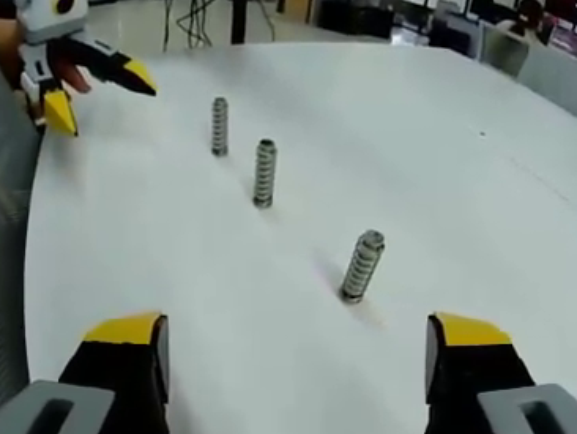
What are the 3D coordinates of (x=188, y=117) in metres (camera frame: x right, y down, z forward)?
(-0.127, -0.124, 0.396)

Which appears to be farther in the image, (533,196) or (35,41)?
(533,196)

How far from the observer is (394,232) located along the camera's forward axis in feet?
0.901

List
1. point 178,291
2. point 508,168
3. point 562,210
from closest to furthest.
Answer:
point 178,291 < point 562,210 < point 508,168

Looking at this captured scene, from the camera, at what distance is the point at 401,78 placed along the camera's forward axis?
0.638 metres

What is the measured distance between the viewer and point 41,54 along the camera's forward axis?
0.241m

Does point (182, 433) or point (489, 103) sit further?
point (489, 103)

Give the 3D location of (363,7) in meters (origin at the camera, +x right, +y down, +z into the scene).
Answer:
(1.142, -3.094, 4.192)

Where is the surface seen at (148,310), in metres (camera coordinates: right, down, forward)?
(-0.088, 0.061, 0.196)

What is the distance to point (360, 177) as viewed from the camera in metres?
0.333

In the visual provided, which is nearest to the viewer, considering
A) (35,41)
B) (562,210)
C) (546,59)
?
(35,41)

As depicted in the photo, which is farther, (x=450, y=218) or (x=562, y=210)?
(x=562, y=210)

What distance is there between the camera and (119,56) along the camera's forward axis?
29.4cm

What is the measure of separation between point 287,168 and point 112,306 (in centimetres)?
21.1

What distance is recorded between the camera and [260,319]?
20.2cm

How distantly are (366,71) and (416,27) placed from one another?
5054mm

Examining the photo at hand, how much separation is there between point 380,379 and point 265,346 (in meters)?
0.071

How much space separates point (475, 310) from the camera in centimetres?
21.7

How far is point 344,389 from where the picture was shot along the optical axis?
0.171 m

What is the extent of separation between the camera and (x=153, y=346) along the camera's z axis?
0.282ft

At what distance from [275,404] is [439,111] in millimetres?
532

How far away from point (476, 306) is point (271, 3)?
598.8 centimetres

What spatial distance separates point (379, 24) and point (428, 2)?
121.5cm
